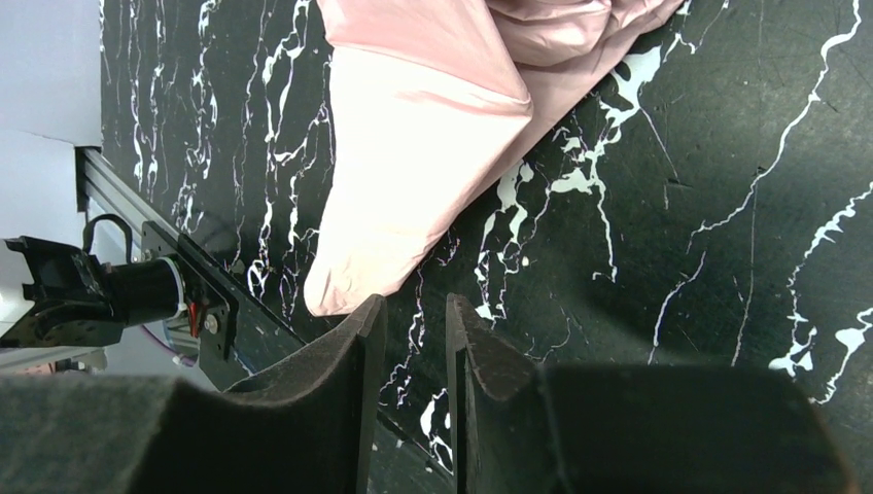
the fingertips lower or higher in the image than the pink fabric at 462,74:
lower
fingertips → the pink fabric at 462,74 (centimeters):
8.7
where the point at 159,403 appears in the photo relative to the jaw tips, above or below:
below
